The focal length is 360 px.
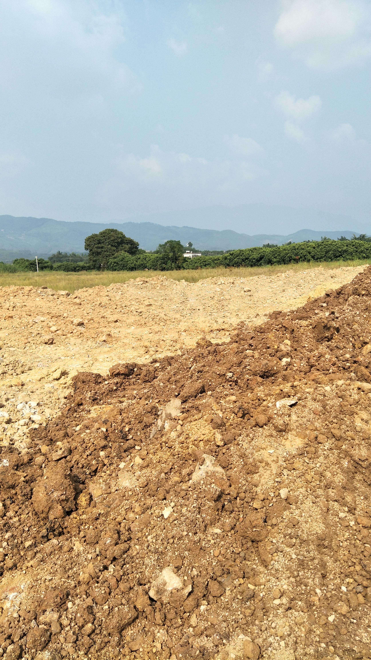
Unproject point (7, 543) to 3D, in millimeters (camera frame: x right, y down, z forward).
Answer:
(-1514, 1816, 3049)

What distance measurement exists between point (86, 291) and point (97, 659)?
12.1 meters

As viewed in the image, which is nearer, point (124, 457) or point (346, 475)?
point (346, 475)

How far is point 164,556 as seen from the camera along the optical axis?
9.37ft

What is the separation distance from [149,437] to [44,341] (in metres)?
4.57

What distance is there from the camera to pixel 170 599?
257 centimetres

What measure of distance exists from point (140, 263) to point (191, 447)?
26.7m

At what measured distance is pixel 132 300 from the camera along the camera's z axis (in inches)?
471

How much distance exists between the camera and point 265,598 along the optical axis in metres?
2.54

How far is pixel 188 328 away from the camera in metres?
8.77

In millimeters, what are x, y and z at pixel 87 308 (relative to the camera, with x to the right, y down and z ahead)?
(-3007, -659, 10945)

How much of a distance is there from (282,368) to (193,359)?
1425mm

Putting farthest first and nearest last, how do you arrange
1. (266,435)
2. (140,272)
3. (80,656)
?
(140,272) > (266,435) > (80,656)

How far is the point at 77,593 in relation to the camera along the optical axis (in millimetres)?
2625

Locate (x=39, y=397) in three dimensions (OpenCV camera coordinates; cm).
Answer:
(-215, 99, 528)

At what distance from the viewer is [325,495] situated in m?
3.14

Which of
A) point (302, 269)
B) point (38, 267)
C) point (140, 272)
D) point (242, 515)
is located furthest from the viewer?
point (38, 267)

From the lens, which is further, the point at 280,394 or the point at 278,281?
the point at 278,281

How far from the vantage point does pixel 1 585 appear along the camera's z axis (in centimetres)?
277

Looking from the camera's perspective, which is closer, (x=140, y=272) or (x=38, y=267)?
(x=140, y=272)

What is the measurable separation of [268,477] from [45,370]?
173 inches

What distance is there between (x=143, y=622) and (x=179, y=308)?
9069mm

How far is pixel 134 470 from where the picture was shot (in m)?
3.76
